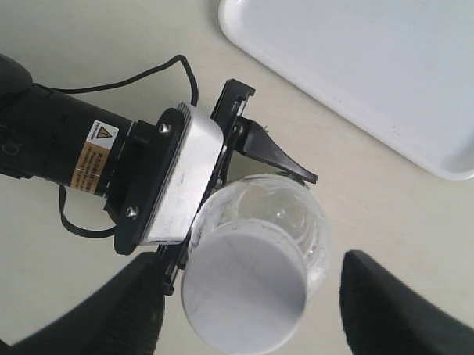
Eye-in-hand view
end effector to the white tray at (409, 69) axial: 23.5 cm
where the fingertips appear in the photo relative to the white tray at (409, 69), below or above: Below
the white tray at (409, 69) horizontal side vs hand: Right
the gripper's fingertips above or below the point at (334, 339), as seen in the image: Above
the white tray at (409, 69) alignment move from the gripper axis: 13.6 cm right, 4.1 cm up
